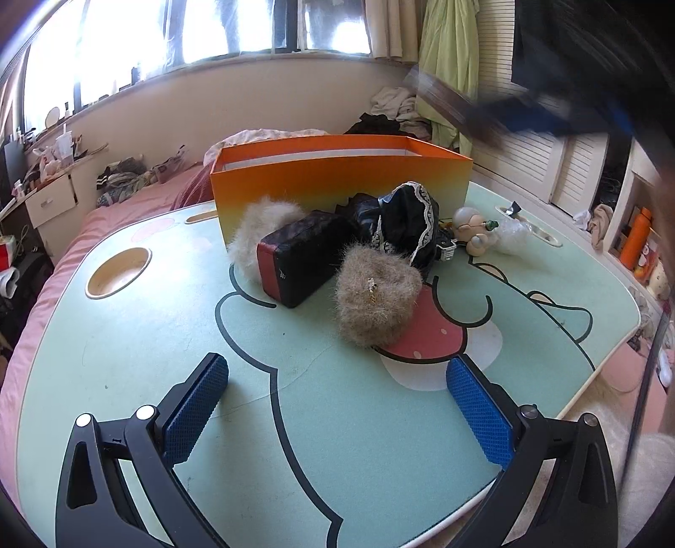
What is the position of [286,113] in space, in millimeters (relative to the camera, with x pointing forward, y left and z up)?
(1139, 260, 891)

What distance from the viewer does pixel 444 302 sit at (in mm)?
155

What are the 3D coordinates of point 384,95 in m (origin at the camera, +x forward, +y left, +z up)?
(1.158, -0.267, 1.048)

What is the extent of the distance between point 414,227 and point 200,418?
13.9cm

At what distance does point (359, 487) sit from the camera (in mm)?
75

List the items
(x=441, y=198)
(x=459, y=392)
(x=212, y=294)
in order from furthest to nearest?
1. (x=441, y=198)
2. (x=212, y=294)
3. (x=459, y=392)

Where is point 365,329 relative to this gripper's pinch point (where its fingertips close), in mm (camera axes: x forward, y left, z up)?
(-14, -14, 14)

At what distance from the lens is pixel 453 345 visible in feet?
0.421

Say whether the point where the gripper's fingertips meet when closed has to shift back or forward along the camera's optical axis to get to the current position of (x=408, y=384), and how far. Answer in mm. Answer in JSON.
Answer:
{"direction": "back", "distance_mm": 19}

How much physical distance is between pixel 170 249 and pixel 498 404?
259 millimetres

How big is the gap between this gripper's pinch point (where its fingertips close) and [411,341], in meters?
0.040

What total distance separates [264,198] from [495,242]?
0.184 metres

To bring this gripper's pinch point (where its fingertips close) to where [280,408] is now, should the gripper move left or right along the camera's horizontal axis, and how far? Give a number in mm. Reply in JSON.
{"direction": "left", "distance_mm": 24}

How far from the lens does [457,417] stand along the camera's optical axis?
0.315 ft

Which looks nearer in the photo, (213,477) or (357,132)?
(213,477)

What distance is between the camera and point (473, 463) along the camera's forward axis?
0.254 feet

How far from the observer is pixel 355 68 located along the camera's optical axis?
105.8 cm

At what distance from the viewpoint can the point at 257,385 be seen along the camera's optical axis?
110mm

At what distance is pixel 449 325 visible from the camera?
0.140 meters

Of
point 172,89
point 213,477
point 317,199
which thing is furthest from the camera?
point 172,89

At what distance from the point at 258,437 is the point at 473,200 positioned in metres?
0.361

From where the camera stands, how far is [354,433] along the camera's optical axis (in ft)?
0.306

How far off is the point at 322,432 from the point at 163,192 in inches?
47.21

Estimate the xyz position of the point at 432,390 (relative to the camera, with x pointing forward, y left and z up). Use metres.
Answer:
(0.108, -0.045, -0.050)

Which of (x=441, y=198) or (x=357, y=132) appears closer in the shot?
(x=441, y=198)

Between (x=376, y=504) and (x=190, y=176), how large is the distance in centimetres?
129.7

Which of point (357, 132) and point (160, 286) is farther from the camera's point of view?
point (357, 132)
